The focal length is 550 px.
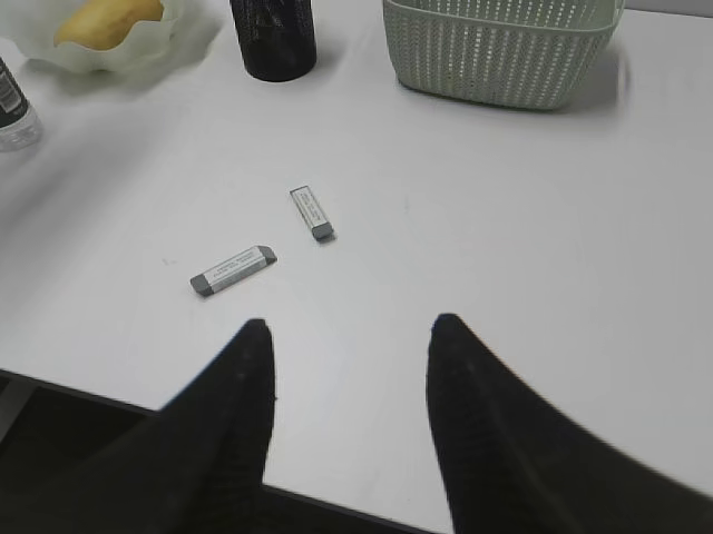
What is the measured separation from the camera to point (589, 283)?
383 mm

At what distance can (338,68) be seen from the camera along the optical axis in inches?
21.62

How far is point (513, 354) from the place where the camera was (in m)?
0.352

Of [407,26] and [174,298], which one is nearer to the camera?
[174,298]

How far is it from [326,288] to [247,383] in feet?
0.969

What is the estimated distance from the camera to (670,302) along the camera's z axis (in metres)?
0.371

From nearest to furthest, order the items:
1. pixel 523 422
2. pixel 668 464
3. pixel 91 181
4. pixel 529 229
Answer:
pixel 523 422 → pixel 668 464 → pixel 529 229 → pixel 91 181

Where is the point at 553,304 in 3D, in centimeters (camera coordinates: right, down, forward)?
(13.2, 4.0, 37.3)

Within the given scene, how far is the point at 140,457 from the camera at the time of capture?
0.228 feet

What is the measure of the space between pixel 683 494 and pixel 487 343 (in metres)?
0.302

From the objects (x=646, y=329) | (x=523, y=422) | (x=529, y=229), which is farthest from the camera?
(x=529, y=229)

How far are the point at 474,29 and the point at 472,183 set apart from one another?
0.123m

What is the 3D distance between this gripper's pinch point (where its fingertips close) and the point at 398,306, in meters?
0.258

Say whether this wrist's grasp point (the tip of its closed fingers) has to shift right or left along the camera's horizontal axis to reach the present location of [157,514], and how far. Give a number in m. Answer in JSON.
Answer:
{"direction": "left", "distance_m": 0.020}

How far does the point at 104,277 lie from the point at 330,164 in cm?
19.7

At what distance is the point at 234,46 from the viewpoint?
58.0 cm

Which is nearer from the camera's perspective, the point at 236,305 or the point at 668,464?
the point at 668,464

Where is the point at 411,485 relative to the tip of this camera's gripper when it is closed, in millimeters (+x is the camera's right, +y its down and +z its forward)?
(31, 108, 186)

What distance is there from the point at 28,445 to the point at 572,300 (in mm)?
1092

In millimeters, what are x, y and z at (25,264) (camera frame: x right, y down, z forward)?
(-250, 14, 413)

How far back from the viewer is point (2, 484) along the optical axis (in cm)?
101.8

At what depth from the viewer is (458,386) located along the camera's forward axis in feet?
0.312

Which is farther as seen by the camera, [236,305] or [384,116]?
[384,116]

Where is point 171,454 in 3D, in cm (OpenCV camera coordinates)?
(-2.4, 2.7, 7.0)

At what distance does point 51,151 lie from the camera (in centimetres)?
48.7

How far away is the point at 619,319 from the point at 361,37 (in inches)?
15.22

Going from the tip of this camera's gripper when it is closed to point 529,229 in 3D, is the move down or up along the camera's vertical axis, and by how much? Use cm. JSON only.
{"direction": "up", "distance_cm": 3.8}
